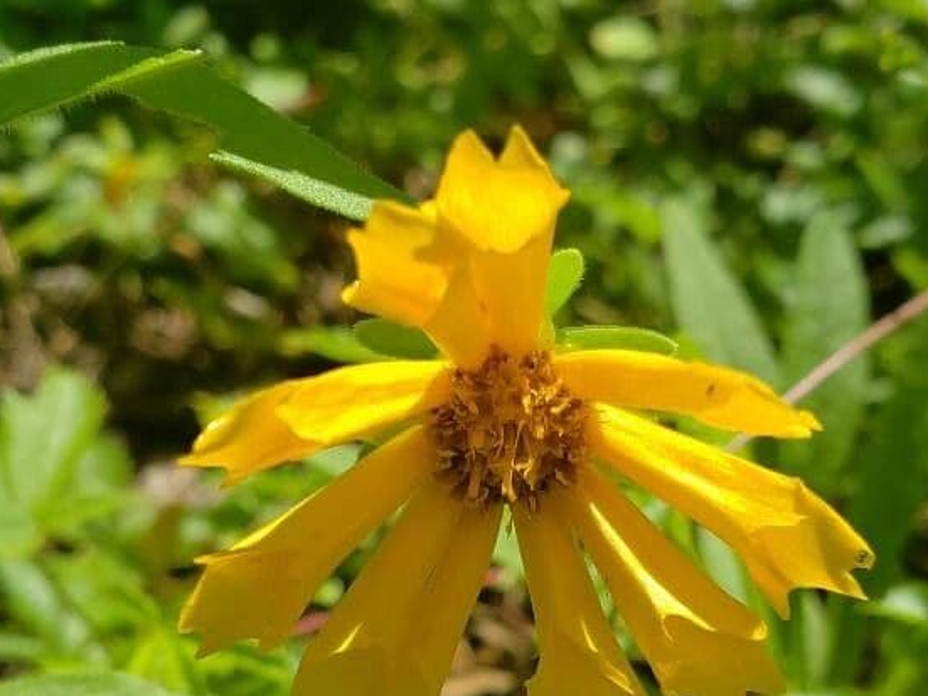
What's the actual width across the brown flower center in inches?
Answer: ~0.5 inches.
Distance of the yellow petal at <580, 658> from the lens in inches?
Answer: ~6.7 inches.
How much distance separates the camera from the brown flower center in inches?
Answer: ~6.5 inches.
